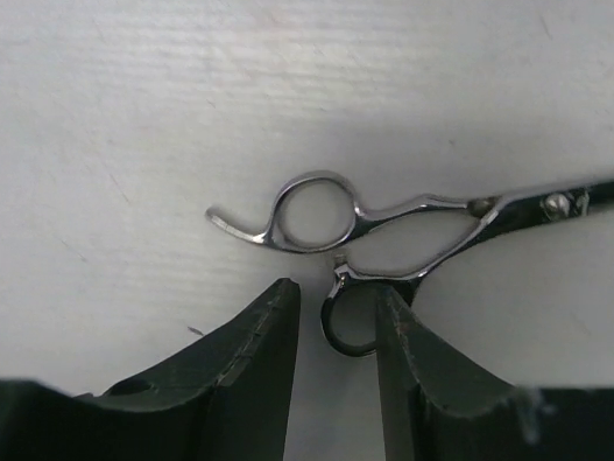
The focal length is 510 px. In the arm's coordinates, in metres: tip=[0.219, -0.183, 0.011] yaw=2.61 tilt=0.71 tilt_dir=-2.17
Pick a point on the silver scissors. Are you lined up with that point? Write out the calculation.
Silver scissors: at (510, 211)
Where the gripper would land, going straight down: (335, 290)
Error right in the image ≈ 0.051 m
Error up in the image ≈ 0.023 m
Image right, in the arm's axes = (cos(yaw), sin(yaw)) = (cos(2.61), sin(2.61)) = (-0.862, 0.507)
Image up, in the arm's axes = (-sin(yaw), cos(yaw)) = (-0.507, -0.862)
Move = error right × image right + error up × image up = 0.051 × (-0.862, 0.507) + 0.023 × (-0.507, -0.862) = (-0.056, 0.006) m
New position = tip + move = (0.219, -0.183) + (-0.056, 0.006) = (0.163, -0.177) m
Length of the move = √((-0.056)² + 0.006²) = 0.056 m
Lined up (within 0.02 m)? 0.056 ≥ 0.02, so no
